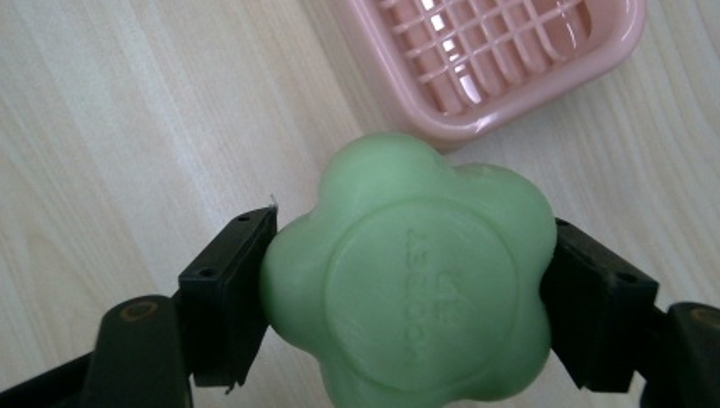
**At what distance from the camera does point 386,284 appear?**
6.6cm

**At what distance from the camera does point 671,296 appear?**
15.6cm

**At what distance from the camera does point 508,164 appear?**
15.1cm

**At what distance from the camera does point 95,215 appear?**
15.2cm

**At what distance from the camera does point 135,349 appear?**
5.5cm

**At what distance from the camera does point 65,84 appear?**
14.7cm

